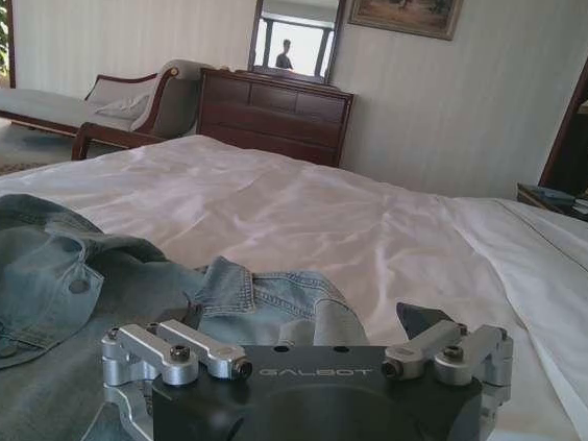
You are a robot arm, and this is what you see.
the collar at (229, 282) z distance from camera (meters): 0.5
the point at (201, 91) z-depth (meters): 3.1
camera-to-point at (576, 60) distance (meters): 3.0
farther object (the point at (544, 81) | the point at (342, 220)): point at (544, 81)
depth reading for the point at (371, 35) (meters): 3.2
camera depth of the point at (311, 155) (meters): 3.1
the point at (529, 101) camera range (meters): 3.2
